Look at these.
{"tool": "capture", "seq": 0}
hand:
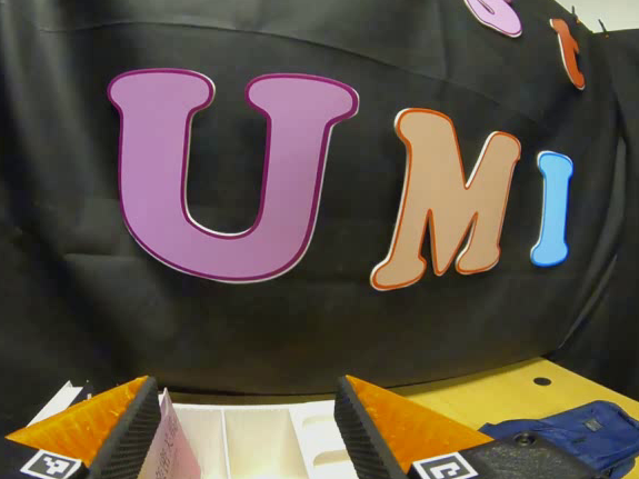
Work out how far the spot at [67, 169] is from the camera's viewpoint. 38.3cm
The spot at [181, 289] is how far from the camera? 48.0cm
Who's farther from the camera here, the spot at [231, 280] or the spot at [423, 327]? The spot at [423, 327]
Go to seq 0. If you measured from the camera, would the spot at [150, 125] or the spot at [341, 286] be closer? The spot at [150, 125]
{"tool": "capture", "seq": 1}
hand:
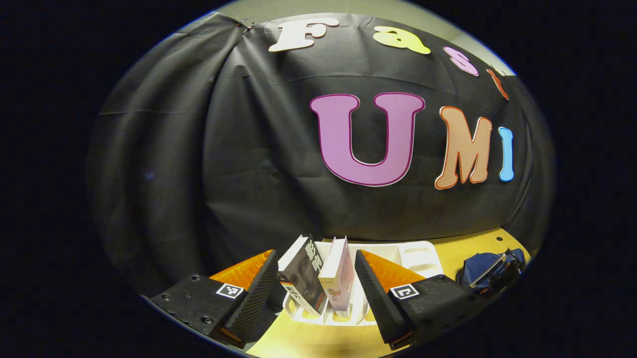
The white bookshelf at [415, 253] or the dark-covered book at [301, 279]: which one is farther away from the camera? The white bookshelf
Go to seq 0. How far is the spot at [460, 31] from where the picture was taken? 51.3cm
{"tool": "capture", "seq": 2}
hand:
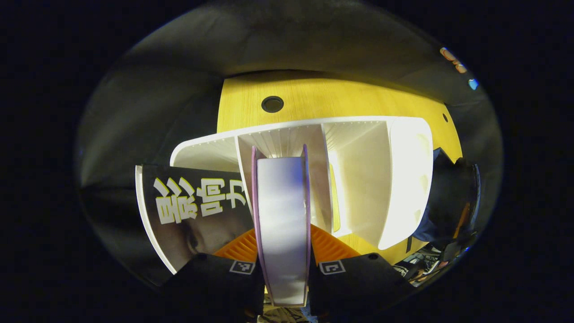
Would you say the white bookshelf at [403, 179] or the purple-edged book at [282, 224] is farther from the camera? The white bookshelf
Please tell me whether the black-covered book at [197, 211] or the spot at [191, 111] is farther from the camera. The spot at [191, 111]
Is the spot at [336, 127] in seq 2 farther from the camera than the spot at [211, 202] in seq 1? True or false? False
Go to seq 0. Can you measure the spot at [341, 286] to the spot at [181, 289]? 23.8cm
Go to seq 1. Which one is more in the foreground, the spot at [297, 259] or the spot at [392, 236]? The spot at [297, 259]
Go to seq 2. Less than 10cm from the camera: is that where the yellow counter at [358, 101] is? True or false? False
